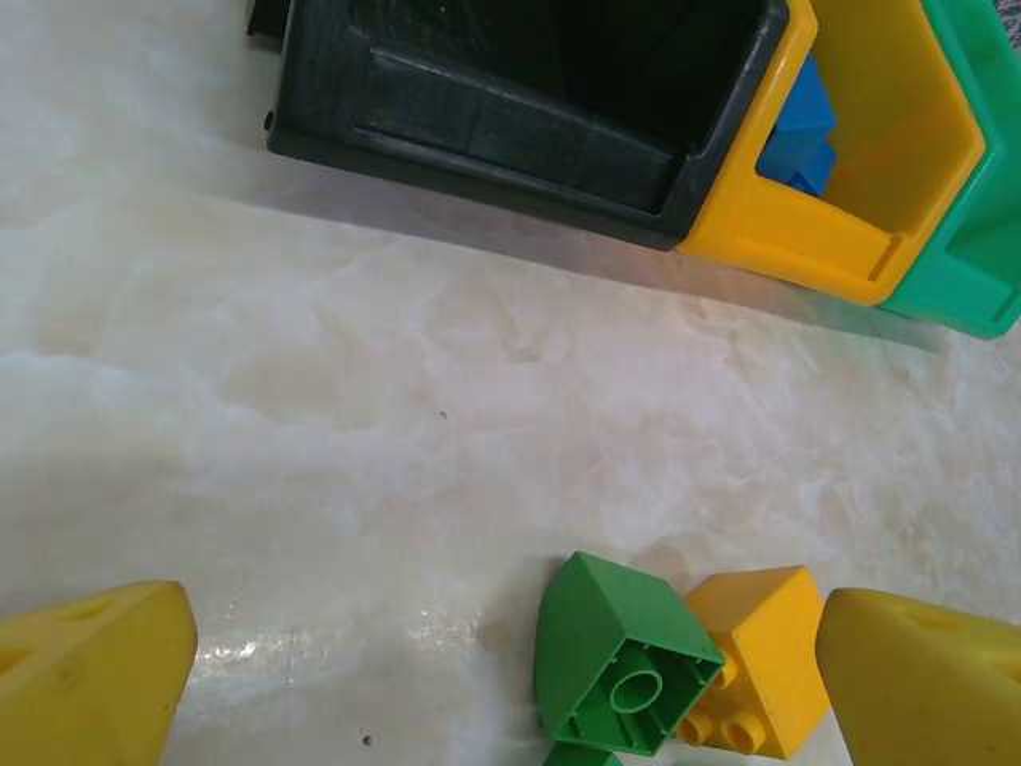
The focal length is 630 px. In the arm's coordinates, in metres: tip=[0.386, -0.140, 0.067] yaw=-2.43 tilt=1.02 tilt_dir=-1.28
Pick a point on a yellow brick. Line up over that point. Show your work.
Yellow brick: at (763, 706)
Going straight down, the gripper lands at: (368, 634)
Offset right in the picture ≈ 0.086 m
Offset up in the picture ≈ -0.013 m
Picture right, in the arm's axes = (cos(yaw), sin(yaw)) = (cos(-2.43), sin(-2.43)) = (-0.757, -0.653)
Picture up, in the arm's axes = (-sin(yaw), cos(yaw)) = (0.653, -0.757)
Move = offset right × picture right + offset up × picture up = 0.086 × (-0.757, -0.653) + (-0.013) × (0.653, -0.757) = (-0.074, -0.046) m
New position = tip + move = (0.386, -0.140) + (-0.074, -0.046) = (0.312, -0.186) m
Length of the move = √((-0.074)² + (-0.046)²) = 0.087 m
Already lined up (within 0.02 m)? 0.087 ≥ 0.02, so no
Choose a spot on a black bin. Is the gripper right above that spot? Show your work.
Black bin: at (579, 112)
Going straight down, the gripper lands at: (368, 634)
Offset right in the picture ≈ 0.023 m
Offset up in the picture ≈ 0.120 m
Picture right, in the arm's axes = (cos(yaw), sin(yaw)) = (cos(-2.43), sin(-2.43)) = (-0.757, -0.653)
Picture up, in the arm's axes = (-sin(yaw), cos(yaw)) = (0.653, -0.757)
Move = offset right × picture right + offset up × picture up = 0.023 × (-0.757, -0.653) + 0.120 × (0.653, -0.757) = (0.061, -0.106) m
New position = tip + move = (0.386, -0.140) + (0.061, -0.106) = (0.447, -0.246) m
Length of the move = √(0.061² + (-0.106)²) = 0.122 m
Lined up (within 0.02 m)? 0.122 ≥ 0.02, so no
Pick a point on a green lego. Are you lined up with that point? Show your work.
Green lego: at (626, 661)
Going straight down, the gripper lands at: (368, 634)
Offset right in the picture ≈ 0.054 m
Offset up in the picture ≈ -0.004 m
Picture right, in the arm's axes = (cos(yaw), sin(yaw)) = (cos(-2.43), sin(-2.43)) = (-0.757, -0.653)
Picture up, in the arm's axes = (-sin(yaw), cos(yaw)) = (0.653, -0.757)
Move = offset right × picture right + offset up × picture up = 0.054 × (-0.757, -0.653) + (-0.004) × (0.653, -0.757) = (-0.043, -0.032) m
New position = tip + move = (0.386, -0.140) + (-0.043, -0.032) = (0.343, -0.172) m
Length of the move = √((-0.043)² + (-0.032)²) = 0.054 m
Lined up (within 0.02 m)? 0.054 ≥ 0.02, so no
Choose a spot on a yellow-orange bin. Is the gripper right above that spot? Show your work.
Yellow-orange bin: at (910, 144)
Going straight down, the gripper lands at: (368, 634)
Offset right in the picture ≈ 0.175 m
Offset up in the picture ≈ 0.182 m
Picture right, in the arm's axes = (cos(yaw), sin(yaw)) = (cos(-2.43), sin(-2.43)) = (-0.757, -0.653)
Picture up, in the arm's axes = (-sin(yaw), cos(yaw)) = (0.653, -0.757)
Move = offset right × picture right + offset up × picture up = 0.175 × (-0.757, -0.653) + 0.182 × (0.653, -0.757) = (-0.014, -0.252) m
New position = tip + move = (0.386, -0.140) + (-0.014, -0.252) = (0.372, -0.392) m
Length of the move = √((-0.014)² + (-0.252)²) = 0.252 m
Lined up (within 0.02 m)? 0.252 ≥ 0.02, so no
